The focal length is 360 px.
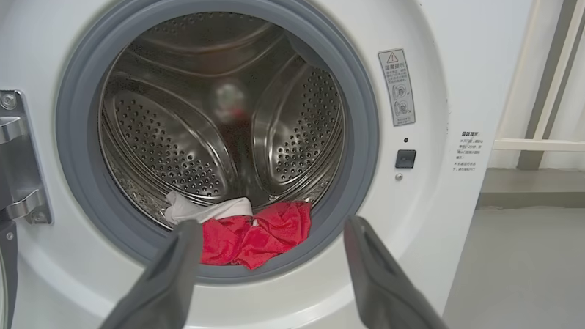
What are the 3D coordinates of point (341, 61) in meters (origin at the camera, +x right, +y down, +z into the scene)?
(0.048, -0.100, 0.361)

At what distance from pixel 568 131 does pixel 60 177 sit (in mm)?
1758

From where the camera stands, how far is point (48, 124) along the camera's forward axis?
33.8 centimetres

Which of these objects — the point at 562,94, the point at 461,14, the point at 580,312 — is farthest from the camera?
the point at 562,94

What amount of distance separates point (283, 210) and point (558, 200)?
1393 millimetres

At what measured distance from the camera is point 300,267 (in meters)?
0.444

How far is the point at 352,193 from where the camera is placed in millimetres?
416

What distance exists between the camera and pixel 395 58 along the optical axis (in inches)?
14.47

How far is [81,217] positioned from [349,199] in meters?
0.298

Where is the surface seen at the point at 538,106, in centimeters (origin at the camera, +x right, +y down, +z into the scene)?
(96.1, -22.5, 141.9)

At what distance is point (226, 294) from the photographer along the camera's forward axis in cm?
44.8

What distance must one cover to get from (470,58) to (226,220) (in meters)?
0.353

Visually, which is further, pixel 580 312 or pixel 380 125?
pixel 580 312

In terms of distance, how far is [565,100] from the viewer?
1434 mm

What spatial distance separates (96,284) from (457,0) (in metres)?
0.491

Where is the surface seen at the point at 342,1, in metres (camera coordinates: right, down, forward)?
(0.046, -0.151, 0.342)

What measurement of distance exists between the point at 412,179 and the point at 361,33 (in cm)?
17.4

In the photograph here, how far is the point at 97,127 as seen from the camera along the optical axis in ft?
1.148

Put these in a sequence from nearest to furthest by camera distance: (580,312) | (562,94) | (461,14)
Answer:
(461,14), (580,312), (562,94)

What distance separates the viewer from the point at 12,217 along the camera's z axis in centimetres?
32.3

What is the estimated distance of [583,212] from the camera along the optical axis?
1405 mm
